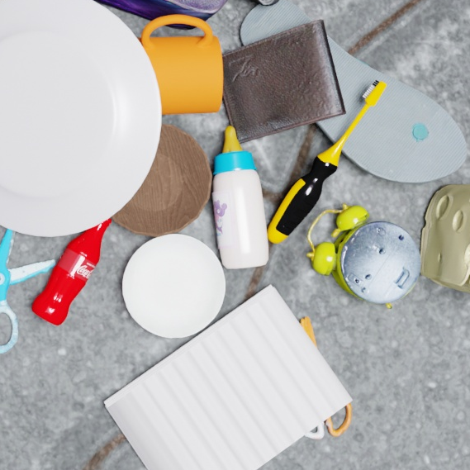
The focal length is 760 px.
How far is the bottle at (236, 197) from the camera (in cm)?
77.5
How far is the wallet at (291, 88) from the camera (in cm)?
77.5
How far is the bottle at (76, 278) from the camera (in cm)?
76.4
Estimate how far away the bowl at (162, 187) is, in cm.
77.9
